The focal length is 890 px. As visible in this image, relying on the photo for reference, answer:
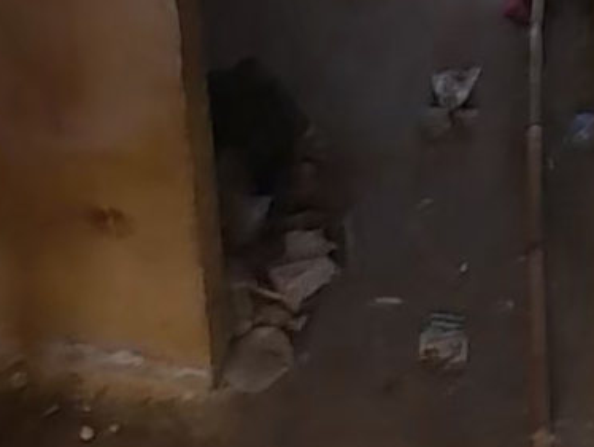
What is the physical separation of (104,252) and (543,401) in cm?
81.8

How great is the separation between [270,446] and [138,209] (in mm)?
511

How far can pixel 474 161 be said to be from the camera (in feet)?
6.59

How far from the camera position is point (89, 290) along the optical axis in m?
1.50

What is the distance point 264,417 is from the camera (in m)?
1.63

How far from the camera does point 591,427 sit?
1.59 metres

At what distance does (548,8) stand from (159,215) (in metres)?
1.67

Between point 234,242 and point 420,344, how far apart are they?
1.371 ft

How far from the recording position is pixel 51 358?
1.64 metres

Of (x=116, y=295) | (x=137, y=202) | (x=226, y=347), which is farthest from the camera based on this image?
(x=226, y=347)

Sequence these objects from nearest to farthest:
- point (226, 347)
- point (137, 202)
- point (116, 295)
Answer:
point (137, 202) → point (116, 295) → point (226, 347)

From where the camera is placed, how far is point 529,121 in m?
1.98

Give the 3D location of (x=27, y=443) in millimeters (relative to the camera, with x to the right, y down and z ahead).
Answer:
(-455, 373, 1603)

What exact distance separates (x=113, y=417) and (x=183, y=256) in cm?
36.9

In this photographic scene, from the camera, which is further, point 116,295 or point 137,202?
point 116,295

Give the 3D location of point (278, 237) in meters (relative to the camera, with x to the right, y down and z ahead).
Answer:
(-0.036, 0.028, 1.835)

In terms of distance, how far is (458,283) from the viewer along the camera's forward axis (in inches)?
70.84

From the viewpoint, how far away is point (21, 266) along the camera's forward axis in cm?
146.3

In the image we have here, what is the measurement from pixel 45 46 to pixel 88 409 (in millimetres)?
752

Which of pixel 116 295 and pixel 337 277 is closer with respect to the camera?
pixel 116 295

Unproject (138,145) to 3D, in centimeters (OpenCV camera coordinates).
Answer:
(-21.6, -10.8, 125.8)

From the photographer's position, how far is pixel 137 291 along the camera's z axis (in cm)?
149.8
